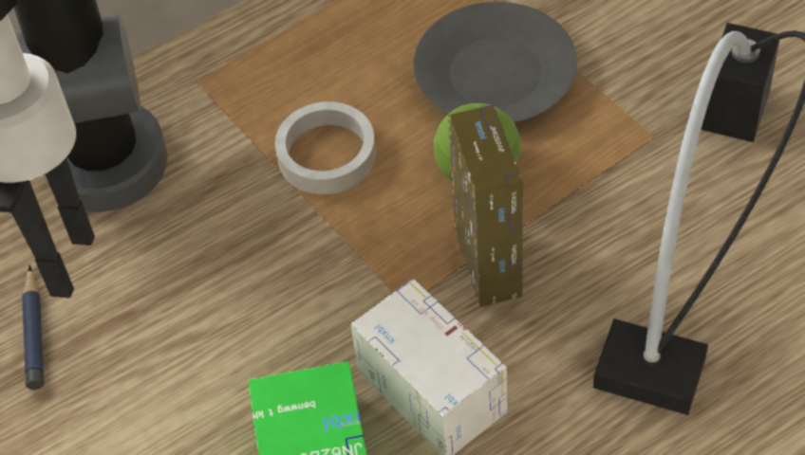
> How far is the surface at <688, 339> from where the picture was taken?
1.37 meters
> Would you say the marker near <32, 334> lies more than 3 meters from where the camera is? Return a boolean.
false
> Along the viewing direction, how far away is the box near <430, 368>?
1.31 meters
> Distance of the surface at <380, 343> from camera < 0.74 meters? Return a boolean.
false
> Let me know the depth of the surface at <299, 411>.
1.32 meters
> distance camera the surface at <518, 238>
1.36 meters
> What's the distance from my viewpoint to the surface at <257, 391>?
1.33 meters
